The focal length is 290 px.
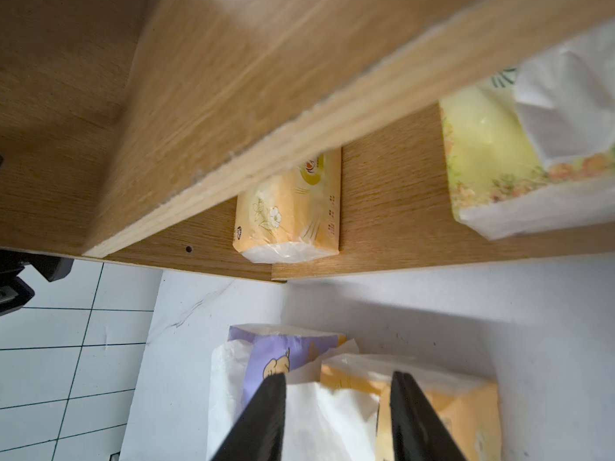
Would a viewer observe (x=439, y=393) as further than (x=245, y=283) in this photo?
No

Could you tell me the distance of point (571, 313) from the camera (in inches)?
5.36

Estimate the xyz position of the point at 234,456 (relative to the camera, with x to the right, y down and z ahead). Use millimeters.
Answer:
(-15, 45, 66)

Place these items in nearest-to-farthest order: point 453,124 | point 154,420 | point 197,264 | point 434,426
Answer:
1. point 434,426
2. point 453,124
3. point 197,264
4. point 154,420

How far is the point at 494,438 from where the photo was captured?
0.474 ft

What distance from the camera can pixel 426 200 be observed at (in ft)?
0.627

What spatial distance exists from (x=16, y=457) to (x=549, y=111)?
2.700 ft

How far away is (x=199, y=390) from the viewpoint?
16.60 inches

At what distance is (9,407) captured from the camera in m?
0.547

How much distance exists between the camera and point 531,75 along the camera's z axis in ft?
0.328

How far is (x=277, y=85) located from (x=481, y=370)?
0.181 m

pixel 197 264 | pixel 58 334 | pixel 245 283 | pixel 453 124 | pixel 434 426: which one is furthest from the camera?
pixel 58 334

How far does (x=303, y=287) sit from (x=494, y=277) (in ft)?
0.588

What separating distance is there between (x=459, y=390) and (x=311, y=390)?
85 mm

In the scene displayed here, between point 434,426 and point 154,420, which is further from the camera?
point 154,420

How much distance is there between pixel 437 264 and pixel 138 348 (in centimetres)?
67.0

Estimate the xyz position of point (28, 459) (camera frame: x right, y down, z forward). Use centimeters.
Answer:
(-46.5, 35.8, 56.1)

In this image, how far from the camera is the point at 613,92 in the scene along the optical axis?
0.275 ft

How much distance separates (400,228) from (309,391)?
4.51 inches

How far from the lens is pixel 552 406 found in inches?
5.35

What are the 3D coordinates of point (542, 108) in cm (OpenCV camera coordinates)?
(8.6, -4.2, 9.7)

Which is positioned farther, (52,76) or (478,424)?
(52,76)

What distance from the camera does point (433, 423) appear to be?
0.228ft
